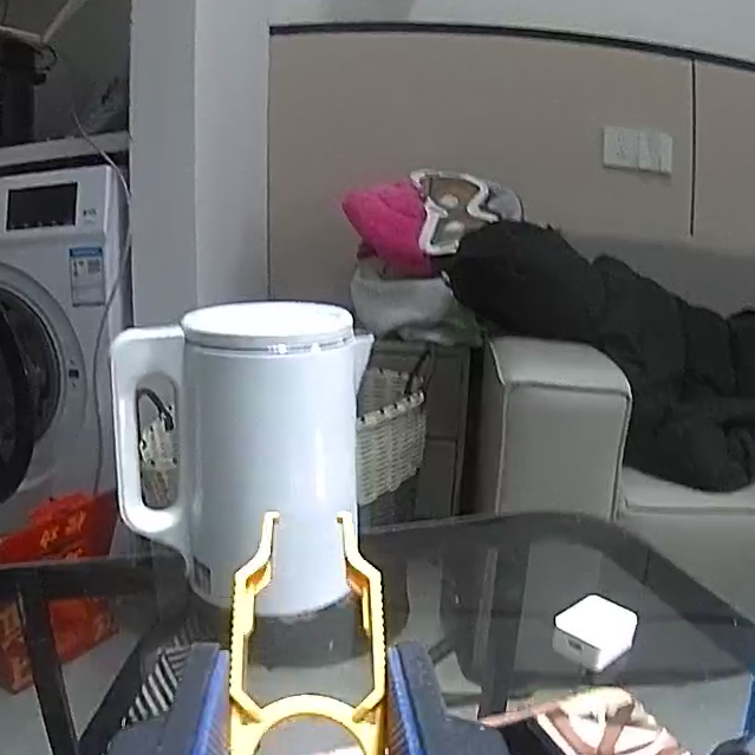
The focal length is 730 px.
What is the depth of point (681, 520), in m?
0.974
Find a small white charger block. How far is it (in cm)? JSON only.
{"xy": [593, 631], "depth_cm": 49.3}
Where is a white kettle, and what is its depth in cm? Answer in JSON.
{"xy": [265, 381], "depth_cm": 50.9}
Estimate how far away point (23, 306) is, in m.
1.260
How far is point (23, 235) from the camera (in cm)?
121.3
